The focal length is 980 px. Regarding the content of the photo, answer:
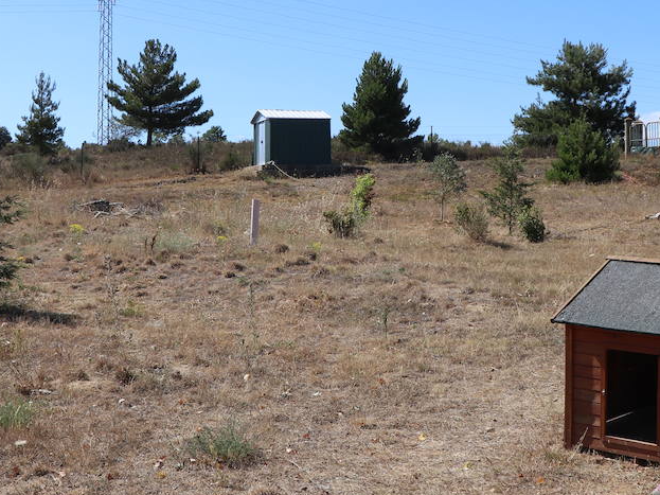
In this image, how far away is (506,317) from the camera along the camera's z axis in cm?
1053

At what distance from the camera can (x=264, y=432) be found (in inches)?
269

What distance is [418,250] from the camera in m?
15.8

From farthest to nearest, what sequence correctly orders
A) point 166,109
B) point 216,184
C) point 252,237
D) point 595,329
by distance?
point 166,109 → point 216,184 → point 252,237 → point 595,329

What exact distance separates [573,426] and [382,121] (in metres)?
39.6

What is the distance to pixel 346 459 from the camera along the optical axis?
623cm

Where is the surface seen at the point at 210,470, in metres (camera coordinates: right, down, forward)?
(-0.71, 1.33, 6.06)

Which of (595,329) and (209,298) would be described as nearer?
(595,329)

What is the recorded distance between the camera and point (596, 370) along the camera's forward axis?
579 cm

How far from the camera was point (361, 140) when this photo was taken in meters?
45.0

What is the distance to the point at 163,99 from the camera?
48.5 m

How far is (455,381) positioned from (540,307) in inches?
121

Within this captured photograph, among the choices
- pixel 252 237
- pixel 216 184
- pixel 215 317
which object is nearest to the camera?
pixel 215 317

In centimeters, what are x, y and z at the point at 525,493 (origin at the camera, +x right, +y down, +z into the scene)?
(107, 133, 541)

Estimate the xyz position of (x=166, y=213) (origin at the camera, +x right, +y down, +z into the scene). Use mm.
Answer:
(-3511, -749, 21480)

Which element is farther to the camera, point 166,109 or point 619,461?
point 166,109

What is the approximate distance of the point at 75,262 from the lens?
14.8m

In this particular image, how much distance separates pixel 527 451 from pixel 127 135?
1754 inches

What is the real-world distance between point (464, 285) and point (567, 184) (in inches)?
806

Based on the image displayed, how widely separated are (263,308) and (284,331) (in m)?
1.17

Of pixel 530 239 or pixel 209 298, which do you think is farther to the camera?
pixel 530 239

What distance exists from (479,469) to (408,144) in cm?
3996

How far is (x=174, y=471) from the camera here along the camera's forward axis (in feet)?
19.9
